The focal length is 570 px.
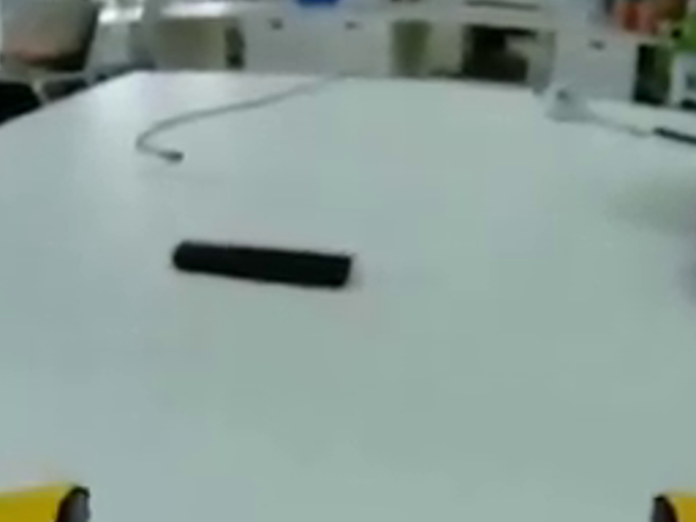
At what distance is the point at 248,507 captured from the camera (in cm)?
26.4

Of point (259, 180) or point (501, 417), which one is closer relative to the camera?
point (501, 417)

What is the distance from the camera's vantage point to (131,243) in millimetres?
509

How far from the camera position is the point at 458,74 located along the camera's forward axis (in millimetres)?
3387

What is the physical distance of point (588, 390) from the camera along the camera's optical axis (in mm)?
333

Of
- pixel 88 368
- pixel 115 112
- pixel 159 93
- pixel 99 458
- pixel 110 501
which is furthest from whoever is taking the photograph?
pixel 159 93

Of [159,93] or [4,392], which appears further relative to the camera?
[159,93]

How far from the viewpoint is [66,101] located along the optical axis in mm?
1050

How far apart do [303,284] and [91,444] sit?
210mm

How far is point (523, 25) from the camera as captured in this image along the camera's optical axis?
8.356ft

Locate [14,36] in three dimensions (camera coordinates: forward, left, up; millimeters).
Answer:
(2067, 1461, 944)

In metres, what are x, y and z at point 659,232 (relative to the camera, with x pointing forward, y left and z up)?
(0.520, -0.313, 0.024)

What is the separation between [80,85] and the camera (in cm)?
221.0

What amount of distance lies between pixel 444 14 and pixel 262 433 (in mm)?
2759

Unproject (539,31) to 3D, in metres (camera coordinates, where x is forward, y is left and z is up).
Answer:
(2.722, -1.002, 1.190)

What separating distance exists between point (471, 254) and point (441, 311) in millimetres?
92

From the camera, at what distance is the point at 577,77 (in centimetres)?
243.2

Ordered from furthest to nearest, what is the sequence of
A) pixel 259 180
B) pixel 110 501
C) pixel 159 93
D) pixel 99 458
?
pixel 159 93 → pixel 259 180 → pixel 99 458 → pixel 110 501

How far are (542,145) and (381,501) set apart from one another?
61.7cm

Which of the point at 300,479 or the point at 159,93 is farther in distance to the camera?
the point at 159,93

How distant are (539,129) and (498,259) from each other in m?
0.433

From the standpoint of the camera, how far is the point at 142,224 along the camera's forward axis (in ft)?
1.796

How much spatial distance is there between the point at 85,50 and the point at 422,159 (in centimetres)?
208.5
